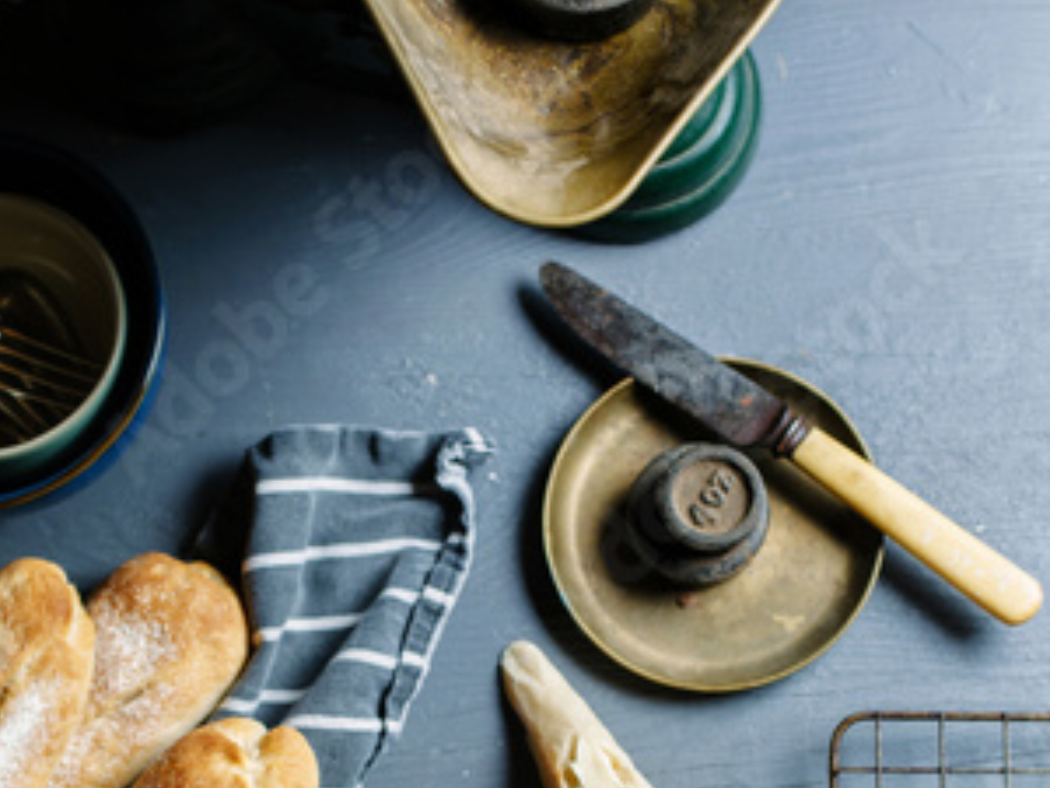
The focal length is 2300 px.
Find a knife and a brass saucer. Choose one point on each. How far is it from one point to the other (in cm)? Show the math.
Knife: pixel (785, 439), depth ≈ 91.9 cm
Brass saucer: pixel (733, 611), depth ≈ 93.8 cm
Gap in the image plane ≈ 7.0 cm
Depth gap = 93.8 - 91.9 = 1.9 cm
Total distance = √(gap in the image plane² + depth gap²) = √(7.0² + 1.9²) = 7.3 cm
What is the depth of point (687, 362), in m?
0.927
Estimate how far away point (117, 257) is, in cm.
91.8
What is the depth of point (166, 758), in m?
0.886
